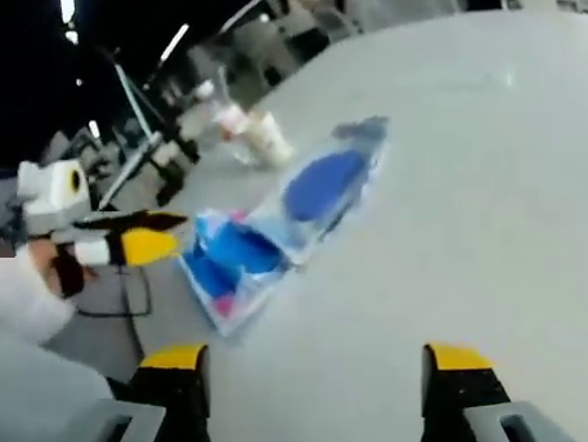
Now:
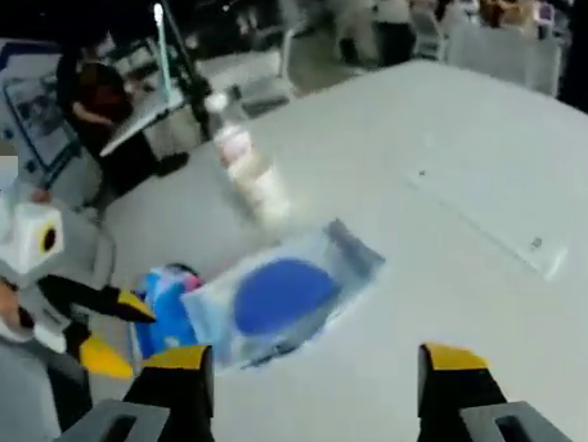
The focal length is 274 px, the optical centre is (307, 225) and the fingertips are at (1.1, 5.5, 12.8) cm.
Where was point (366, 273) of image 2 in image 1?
[380, 135]
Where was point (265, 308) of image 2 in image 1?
[316, 192]
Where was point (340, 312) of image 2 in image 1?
[370, 176]
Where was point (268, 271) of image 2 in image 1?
[305, 173]
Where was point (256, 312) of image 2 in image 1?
[310, 199]
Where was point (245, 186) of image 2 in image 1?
[254, 133]
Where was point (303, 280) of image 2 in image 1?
[335, 163]
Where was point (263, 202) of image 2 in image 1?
[273, 144]
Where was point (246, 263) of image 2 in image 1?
[281, 181]
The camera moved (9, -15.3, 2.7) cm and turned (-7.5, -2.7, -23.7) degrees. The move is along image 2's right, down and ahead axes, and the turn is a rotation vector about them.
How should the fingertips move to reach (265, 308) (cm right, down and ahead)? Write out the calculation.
Match in image 1: (316, 192)
Lens distortion: small
With the camera's turn undone = (316, 192) rotated by (7.5, 2.7, 23.7) degrees = (349, 165)
Disparity in y = 165 - 308 = -143 px
Pixels from centre = 165 - 225 = -60 px
Depth = (focal length · move down - pixels from centre · move ahead) / disparity = (274 · (-15.3) - (-60) · 2.7) / (-143) = (-4192.2 - (-162)) / (-143) = -4030.2 / (-143) = 28.2 cm
Right of the camera ≈ -4.5 cm
Down from the camera ≈ 8.9 cm
Offset = (right, down, depth) - fingertips = (-4.5, 8.9, 28.2) - (1.1, 5.5, 12.8) = (-5.6, 3.4, 15.4) cm
Between the fingers? no
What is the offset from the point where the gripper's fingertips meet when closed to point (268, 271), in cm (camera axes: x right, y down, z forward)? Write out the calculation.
Match in image 1: (305, 173)
Lens distortion: small
With the camera's turn undone = (305, 173) rotated by (7.5, 2.7, 23.7) degrees = (347, 142)
Disparity in y = 142 - 271 = -129 px
Pixels from centre = 142 - 225 = -83 px
Depth = (focal length · move down - pixels from centre · move ahead) / disparity = (274 · (-15.3) - (-83) · 2.7) / (-129) = (-4192.2 - (-224.1)) / (-129) = -3968.1 / (-129) = 30.8 cm
Right of the camera = (x - centre x) · depth / focal length = (268 - 307) · 30.8 / 274 = -4.4 cm
Down from the camera = (y - centre y) · depth / focal length = (271 - 225) · 30.8 / 274 = 5.2 cm
Offset = (right, down, depth) - fingertips = (-4.4, 5.2, 30.8) - (1.1, 5.5, 12.8) = (-5.5, -0.3, 18.0) cm
Between the fingers? no
